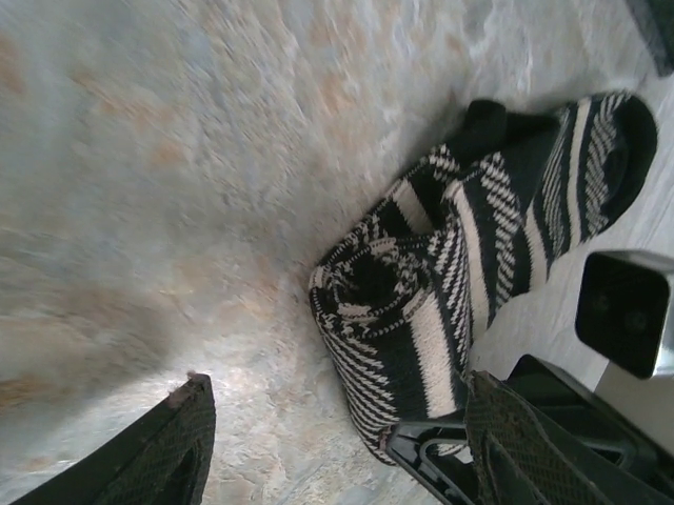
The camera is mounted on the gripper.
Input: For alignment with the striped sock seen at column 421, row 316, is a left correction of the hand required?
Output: Nope
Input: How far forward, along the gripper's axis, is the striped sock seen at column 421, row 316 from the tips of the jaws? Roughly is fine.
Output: 0.03m
